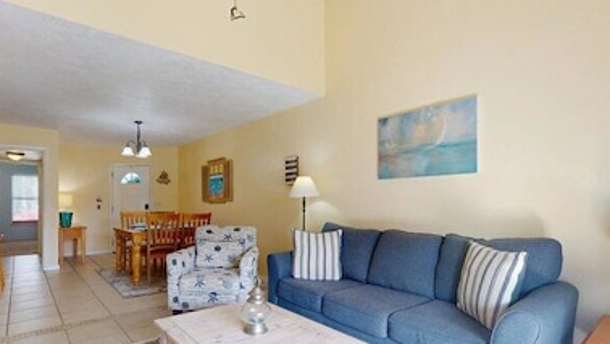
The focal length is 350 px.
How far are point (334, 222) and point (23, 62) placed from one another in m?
3.23

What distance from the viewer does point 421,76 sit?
313 centimetres

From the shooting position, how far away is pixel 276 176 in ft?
15.3

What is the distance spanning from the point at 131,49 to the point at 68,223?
4.92m

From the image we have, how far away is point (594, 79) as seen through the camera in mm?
2276

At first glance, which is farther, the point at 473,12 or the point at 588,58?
the point at 473,12

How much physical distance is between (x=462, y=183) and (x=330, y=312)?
144 centimetres

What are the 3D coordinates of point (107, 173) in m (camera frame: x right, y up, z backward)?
(-4.08, -0.07, -7.04)

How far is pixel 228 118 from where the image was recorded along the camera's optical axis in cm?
503

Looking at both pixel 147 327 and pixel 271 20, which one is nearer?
pixel 147 327

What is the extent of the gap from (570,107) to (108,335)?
369 centimetres

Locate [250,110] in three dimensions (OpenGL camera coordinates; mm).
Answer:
(-726, 762, -4617)

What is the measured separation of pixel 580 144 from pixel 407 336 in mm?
1596

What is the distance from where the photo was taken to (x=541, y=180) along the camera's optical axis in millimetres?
2454

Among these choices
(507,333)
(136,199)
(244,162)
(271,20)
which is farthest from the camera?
(136,199)

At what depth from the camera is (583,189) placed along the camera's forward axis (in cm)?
228

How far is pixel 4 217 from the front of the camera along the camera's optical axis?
8599 mm

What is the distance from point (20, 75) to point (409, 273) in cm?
387

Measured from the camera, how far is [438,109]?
9.85 feet

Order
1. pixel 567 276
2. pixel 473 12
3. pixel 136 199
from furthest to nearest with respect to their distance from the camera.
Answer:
pixel 136 199 → pixel 473 12 → pixel 567 276

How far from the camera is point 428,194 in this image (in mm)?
3070

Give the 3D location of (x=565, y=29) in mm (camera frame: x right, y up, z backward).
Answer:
(1620, 871, -2405)
